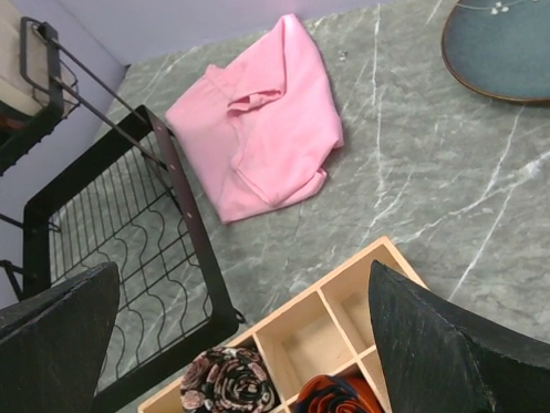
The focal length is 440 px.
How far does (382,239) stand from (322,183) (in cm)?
14.0

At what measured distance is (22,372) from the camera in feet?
0.285

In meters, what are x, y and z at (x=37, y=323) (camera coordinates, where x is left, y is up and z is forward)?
(0.052, -0.026, 0.092)

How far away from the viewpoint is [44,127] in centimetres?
42.5

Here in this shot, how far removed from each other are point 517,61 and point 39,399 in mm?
518

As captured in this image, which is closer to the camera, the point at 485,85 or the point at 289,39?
the point at 485,85

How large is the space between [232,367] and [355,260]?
15.1cm

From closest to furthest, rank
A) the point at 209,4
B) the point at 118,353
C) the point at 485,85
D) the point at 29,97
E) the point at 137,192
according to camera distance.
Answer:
the point at 29,97
the point at 485,85
the point at 118,353
the point at 137,192
the point at 209,4

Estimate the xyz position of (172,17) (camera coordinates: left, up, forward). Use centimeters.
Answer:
(18.5, 33.8, 77.7)

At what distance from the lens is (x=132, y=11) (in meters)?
0.793

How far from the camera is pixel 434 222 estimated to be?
43.5 cm

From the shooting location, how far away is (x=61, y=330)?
0.104m

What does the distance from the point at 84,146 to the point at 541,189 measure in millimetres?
794

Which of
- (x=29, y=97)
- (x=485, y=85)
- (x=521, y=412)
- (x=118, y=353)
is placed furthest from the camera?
(x=118, y=353)

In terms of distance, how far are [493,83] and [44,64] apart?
47.4 centimetres

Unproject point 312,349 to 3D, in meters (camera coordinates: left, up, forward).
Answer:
(-0.037, -0.142, 0.430)

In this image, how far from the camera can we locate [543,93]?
431 millimetres

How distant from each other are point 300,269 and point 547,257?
0.232 meters

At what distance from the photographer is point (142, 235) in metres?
0.606

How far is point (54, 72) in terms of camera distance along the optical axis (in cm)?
46.2

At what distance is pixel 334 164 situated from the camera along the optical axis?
0.528 metres

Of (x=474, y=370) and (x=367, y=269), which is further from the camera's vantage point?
(x=367, y=269)

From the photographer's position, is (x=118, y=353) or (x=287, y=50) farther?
(x=287, y=50)
